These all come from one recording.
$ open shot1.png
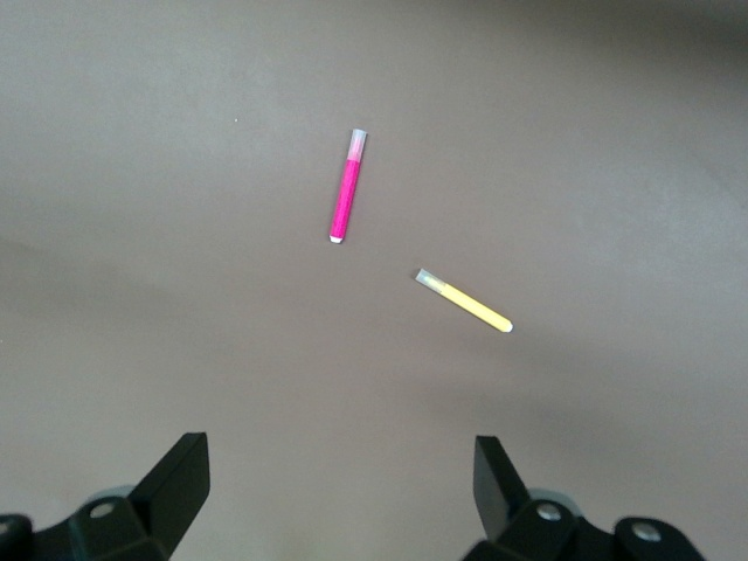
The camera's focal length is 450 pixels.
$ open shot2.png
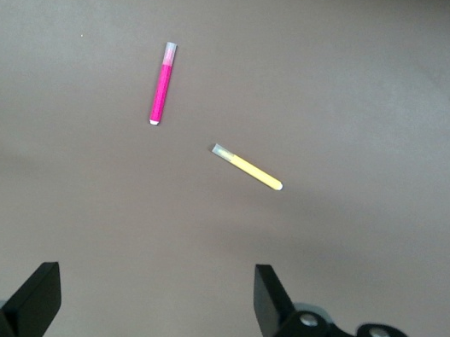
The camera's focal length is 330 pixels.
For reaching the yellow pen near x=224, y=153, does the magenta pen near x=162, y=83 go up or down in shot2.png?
down
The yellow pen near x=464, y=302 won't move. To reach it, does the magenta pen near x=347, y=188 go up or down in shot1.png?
down
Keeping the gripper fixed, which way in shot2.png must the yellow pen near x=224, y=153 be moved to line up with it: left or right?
left
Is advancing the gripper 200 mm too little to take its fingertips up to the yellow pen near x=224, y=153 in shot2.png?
yes
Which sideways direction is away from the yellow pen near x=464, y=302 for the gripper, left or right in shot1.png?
left
